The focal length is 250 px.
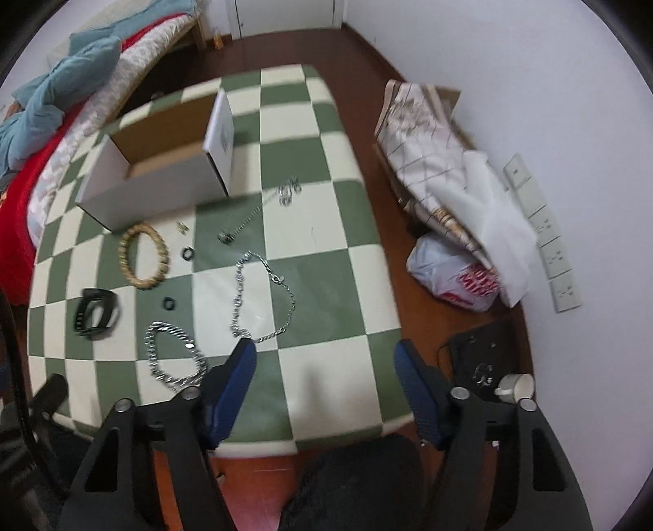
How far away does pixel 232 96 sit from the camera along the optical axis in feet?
1.022

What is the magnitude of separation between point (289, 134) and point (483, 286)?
508 mm

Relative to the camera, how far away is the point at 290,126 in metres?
0.285

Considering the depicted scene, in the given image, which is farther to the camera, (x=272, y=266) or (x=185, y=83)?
(x=185, y=83)

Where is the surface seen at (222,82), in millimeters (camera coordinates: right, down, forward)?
(-188, -357, 330)

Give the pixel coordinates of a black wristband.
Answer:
[96,313]

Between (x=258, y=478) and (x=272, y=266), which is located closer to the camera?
(x=272, y=266)

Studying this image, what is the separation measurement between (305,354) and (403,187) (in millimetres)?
561

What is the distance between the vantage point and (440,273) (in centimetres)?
59.4

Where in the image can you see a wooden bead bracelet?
(143, 255)

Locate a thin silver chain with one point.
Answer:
[261,298]

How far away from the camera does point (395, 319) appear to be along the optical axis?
0.217m

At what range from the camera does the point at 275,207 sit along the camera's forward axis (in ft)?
0.802

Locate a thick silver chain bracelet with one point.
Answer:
(176, 358)

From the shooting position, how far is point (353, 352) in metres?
0.205

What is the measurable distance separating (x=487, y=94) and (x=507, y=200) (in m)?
0.404

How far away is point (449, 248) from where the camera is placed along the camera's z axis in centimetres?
58.2

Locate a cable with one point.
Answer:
[439,353]

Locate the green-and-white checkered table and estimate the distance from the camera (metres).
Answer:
[327, 266], 0.227 metres

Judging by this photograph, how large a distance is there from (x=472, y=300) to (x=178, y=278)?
2.053 ft

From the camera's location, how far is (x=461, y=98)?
2.055 feet

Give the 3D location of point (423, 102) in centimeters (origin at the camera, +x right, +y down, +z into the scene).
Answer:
(28.4, -50.3, 55.7)

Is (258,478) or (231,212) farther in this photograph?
(258,478)
